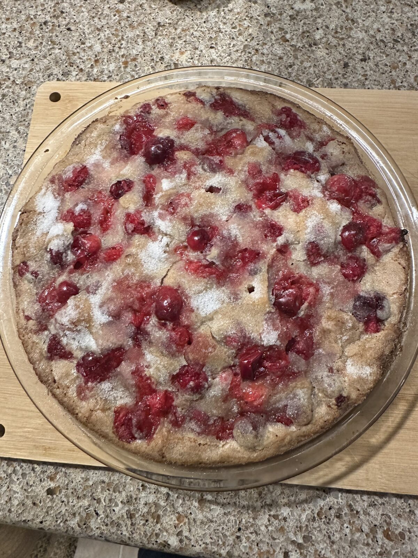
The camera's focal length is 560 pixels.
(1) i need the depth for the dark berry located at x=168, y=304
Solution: 0.322 m
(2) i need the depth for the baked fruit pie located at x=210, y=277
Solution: 0.330 m
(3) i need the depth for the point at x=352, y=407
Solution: 0.331 m
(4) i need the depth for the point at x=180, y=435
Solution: 0.323 m
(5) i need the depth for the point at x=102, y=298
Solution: 0.332 m
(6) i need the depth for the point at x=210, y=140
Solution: 0.365 m
